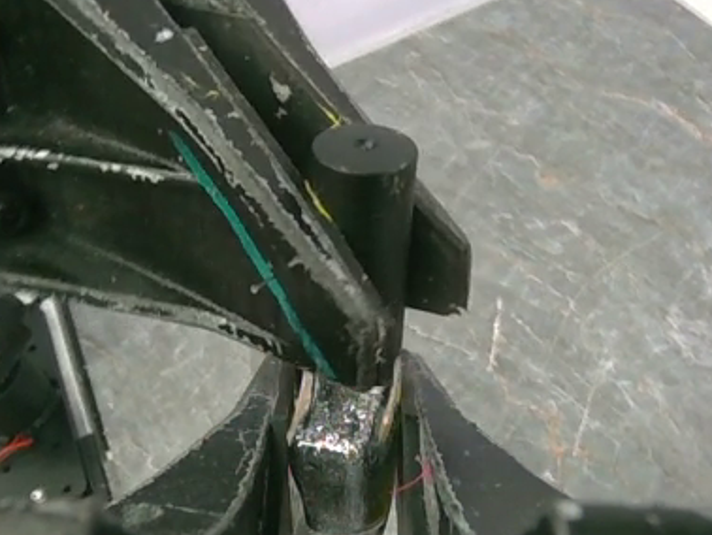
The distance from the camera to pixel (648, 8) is 31.4 inches.
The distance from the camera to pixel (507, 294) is 23.9 inches.
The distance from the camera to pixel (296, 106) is 4.3 inches.
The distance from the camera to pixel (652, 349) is 22.1 inches.
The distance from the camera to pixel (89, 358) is 24.6 inches.
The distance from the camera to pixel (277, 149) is 4.1 inches.
